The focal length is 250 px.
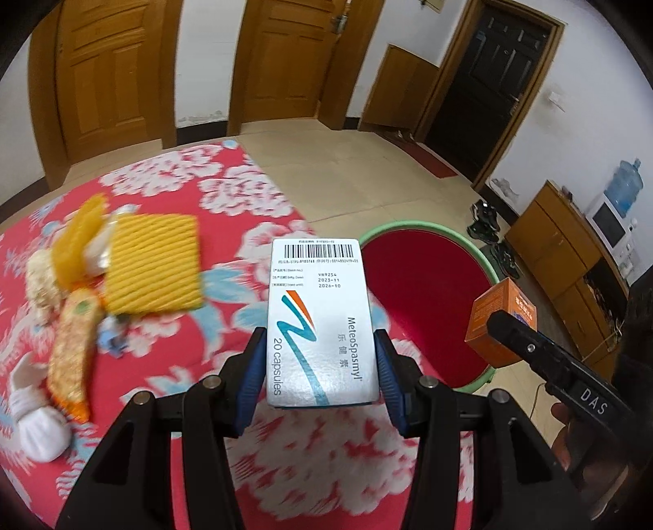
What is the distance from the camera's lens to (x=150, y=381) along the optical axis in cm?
12.8

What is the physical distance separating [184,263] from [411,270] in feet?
1.114

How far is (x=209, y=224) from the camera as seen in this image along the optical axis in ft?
0.735

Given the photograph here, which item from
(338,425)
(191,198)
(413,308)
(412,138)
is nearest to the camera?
(338,425)

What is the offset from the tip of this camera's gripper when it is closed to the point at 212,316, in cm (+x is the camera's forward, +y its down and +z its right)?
(4.0, -0.1, -8.2)

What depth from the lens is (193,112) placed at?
1.174 meters

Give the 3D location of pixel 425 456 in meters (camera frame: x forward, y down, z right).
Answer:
(0.046, 0.047, 0.025)

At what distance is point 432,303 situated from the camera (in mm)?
418

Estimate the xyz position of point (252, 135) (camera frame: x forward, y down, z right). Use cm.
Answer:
(152.3, -94.2, -49.8)

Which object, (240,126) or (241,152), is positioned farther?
(240,126)

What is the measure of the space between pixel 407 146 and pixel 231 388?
250.5 cm

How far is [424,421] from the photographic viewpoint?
6.2cm

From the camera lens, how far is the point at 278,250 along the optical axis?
13.1cm

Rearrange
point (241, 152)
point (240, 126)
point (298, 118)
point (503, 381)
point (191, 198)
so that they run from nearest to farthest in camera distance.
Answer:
point (191, 198)
point (241, 152)
point (503, 381)
point (240, 126)
point (298, 118)

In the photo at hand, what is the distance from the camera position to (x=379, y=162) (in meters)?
1.668

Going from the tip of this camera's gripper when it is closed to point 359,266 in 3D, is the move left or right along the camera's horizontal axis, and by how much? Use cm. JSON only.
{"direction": "right", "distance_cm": 1.9}

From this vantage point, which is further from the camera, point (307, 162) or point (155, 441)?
point (307, 162)

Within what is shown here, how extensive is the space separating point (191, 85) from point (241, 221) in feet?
4.815

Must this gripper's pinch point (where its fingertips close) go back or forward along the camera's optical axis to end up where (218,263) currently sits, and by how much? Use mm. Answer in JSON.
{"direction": "forward", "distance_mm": 69}

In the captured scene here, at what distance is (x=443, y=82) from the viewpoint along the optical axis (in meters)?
1.728

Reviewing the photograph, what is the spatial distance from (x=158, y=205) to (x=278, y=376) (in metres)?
0.234

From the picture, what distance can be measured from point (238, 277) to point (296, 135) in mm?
1760

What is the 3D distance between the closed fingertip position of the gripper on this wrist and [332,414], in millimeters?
64

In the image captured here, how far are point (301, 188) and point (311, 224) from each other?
27.1 centimetres

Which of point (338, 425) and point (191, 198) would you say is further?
point (191, 198)

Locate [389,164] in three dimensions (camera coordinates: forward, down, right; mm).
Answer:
(1700, -785, 490)

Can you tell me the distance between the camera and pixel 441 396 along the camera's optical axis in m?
0.067
